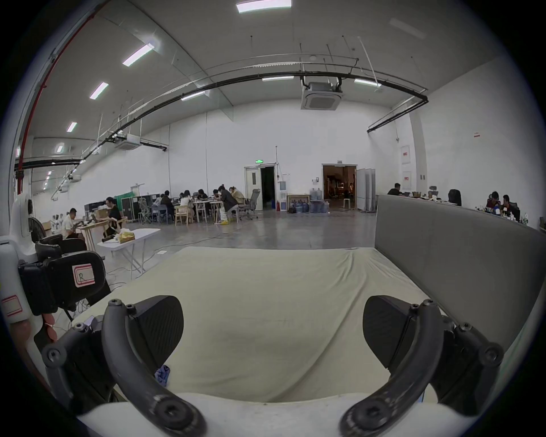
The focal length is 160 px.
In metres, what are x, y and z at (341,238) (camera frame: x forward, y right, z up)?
(3.291, 1.490, -0.435)

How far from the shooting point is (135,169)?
7749 mm

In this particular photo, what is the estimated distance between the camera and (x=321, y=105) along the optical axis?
3557mm

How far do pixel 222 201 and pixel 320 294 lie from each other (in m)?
4.680

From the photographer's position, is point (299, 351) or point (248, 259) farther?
point (248, 259)

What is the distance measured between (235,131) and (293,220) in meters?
5.087

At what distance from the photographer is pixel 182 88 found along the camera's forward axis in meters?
4.168

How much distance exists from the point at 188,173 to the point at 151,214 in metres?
2.878

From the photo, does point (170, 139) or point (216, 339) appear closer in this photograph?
point (216, 339)

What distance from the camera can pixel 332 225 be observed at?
177.25 inches

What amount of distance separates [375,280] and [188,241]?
3641 millimetres

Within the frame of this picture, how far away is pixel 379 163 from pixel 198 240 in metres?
8.089

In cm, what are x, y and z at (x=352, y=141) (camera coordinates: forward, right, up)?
(638.0, 370.8, 360.1)

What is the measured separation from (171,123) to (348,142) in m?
9.446

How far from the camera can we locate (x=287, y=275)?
3.463ft

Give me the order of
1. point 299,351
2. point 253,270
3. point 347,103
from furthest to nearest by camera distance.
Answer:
point 347,103 → point 253,270 → point 299,351

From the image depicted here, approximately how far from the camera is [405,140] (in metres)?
5.292

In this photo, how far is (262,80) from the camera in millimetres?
4747

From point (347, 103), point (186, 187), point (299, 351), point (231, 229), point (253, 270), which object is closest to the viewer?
point (299, 351)

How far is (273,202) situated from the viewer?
301.15 inches

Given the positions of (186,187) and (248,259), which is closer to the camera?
(248,259)

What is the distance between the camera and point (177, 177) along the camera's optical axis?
24.846 ft

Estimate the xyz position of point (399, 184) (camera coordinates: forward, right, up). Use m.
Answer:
(4.197, 4.196, 1.123)
